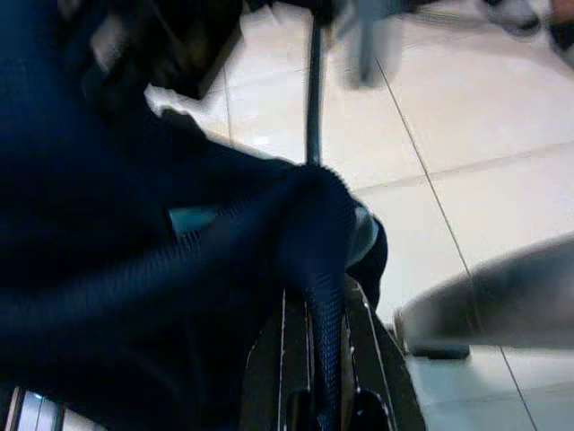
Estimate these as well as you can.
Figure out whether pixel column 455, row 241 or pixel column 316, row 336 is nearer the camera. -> Of pixel column 455, row 241 and pixel column 316, row 336, the one nearer the lens is pixel column 316, row 336.
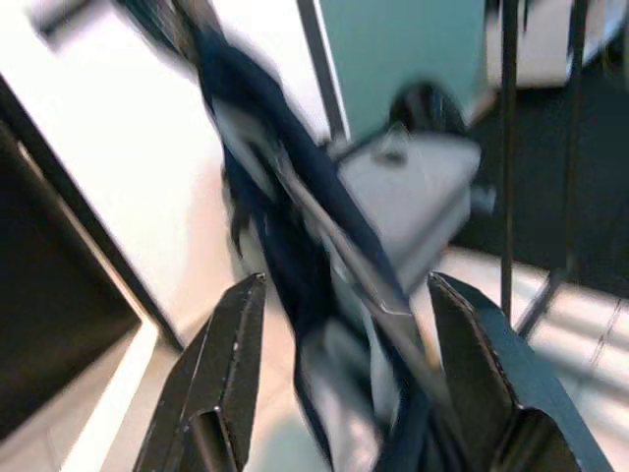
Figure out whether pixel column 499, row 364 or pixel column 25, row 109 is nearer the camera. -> Of pixel column 499, row 364 and pixel column 25, row 109, the one nearer the lens is pixel column 499, row 364.
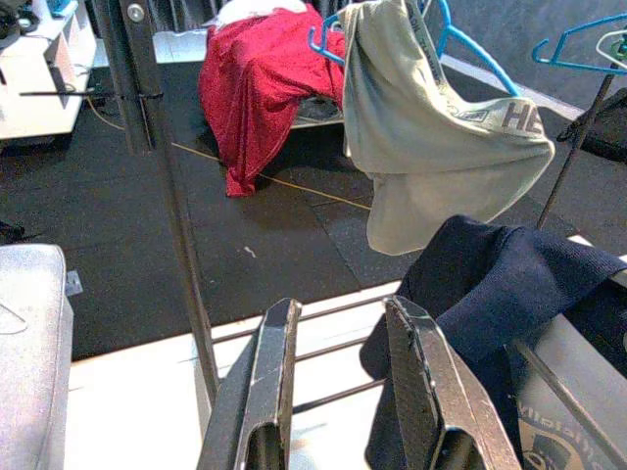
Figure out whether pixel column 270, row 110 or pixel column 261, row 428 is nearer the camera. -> Of pixel column 270, row 110 and pixel column 261, row 428, the one nearer the lens is pixel column 261, row 428.
